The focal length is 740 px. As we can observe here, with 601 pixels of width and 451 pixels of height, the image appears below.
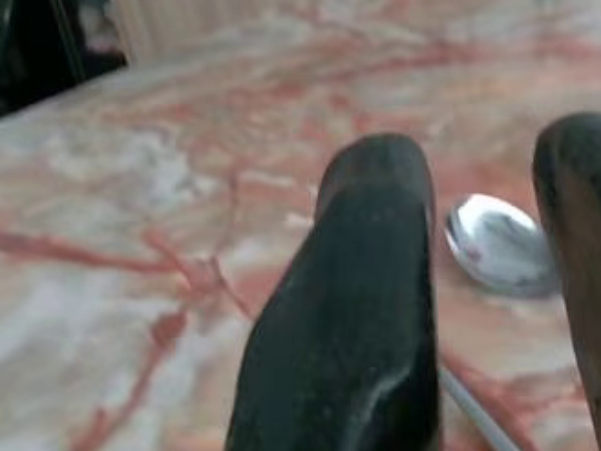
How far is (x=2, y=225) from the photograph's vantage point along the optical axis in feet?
1.381

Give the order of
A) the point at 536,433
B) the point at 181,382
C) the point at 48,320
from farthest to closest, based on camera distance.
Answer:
the point at 48,320 → the point at 181,382 → the point at 536,433

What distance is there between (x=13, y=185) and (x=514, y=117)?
0.305m

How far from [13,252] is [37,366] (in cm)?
10.6

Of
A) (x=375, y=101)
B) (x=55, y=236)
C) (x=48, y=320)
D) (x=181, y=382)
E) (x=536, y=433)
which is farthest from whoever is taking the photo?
(x=375, y=101)

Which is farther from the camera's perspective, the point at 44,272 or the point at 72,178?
the point at 72,178

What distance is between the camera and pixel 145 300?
0.327 meters

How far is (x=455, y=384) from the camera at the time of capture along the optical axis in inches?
9.61

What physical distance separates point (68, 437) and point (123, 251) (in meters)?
0.123

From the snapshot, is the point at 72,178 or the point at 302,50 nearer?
the point at 72,178

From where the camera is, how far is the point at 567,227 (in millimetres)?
88

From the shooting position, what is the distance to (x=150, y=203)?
41.3 centimetres

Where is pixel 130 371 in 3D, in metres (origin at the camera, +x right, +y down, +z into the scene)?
(-0.062, 0.053, 0.286)

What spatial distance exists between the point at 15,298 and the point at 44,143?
20.8 cm

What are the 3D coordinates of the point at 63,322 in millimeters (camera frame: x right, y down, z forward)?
(-97, 39, 324)

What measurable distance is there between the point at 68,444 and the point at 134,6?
48.10 inches

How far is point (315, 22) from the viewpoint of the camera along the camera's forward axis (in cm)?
71.9

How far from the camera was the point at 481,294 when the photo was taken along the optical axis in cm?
28.5

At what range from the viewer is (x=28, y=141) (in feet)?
1.769

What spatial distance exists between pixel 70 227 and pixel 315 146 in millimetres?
142

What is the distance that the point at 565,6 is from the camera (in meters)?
0.641

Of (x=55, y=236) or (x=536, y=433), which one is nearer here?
(x=536, y=433)

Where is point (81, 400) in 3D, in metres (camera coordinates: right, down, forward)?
(-0.076, 0.061, 0.277)
